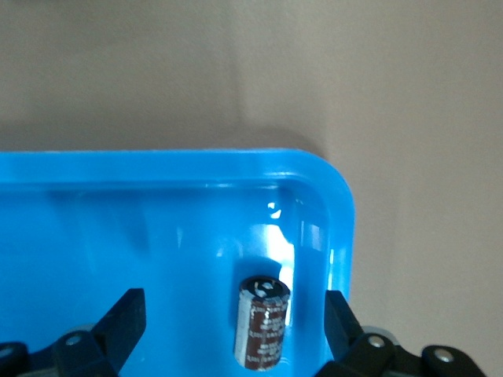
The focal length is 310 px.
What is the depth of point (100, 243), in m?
0.18
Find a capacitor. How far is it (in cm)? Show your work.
Location: (264, 322)
Edge pixels: (237, 320), (285, 326)
Span in pixels = sqrt((285 - 237)^2 + (326 - 320)^2) = 48 px
True span: about 2.8 cm
Depth = focal length * true span / span in pixels = 310 * 2.8 / 48 = 18.1 cm
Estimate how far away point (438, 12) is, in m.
0.16
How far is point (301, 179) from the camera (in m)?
0.15
